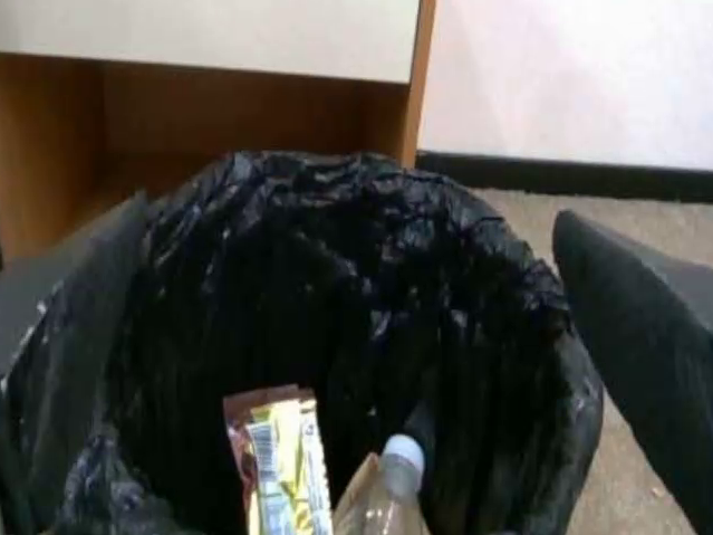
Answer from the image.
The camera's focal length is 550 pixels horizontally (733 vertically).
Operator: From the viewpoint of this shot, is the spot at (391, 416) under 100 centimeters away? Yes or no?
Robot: yes
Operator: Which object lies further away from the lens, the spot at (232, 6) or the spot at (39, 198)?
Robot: The more distant is the spot at (39, 198).
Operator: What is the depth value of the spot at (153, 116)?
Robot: Approximately 76.9 centimeters.
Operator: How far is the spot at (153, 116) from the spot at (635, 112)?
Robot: approx 79.2 centimeters
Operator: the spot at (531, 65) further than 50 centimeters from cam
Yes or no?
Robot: yes
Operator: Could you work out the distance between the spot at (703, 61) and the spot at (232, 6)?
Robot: Around 84.3 centimeters.
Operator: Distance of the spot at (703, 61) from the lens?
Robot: The depth is 93.0 centimeters.
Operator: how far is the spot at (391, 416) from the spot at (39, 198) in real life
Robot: The distance is about 40.4 centimeters.
